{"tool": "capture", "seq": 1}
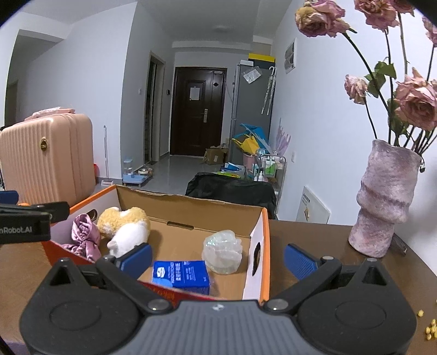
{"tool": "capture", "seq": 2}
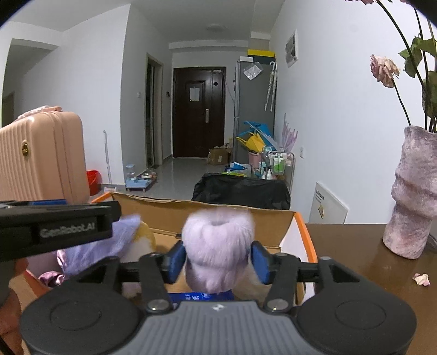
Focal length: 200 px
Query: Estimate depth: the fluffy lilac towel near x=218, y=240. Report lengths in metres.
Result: 0.116 meters
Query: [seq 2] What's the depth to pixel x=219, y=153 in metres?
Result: 3.983 meters
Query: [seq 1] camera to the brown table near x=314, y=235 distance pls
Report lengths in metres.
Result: 0.424 meters
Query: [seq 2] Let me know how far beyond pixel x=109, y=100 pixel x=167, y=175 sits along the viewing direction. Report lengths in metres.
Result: 1.189 meters
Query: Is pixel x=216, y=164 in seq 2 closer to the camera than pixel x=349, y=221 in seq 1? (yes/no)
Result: no
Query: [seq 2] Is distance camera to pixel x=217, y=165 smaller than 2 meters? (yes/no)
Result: no
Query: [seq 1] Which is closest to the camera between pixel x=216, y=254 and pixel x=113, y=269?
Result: pixel x=113, y=269
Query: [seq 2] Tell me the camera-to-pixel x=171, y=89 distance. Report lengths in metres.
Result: 4.049 meters
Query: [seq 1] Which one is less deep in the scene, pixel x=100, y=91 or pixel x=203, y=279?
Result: pixel x=203, y=279
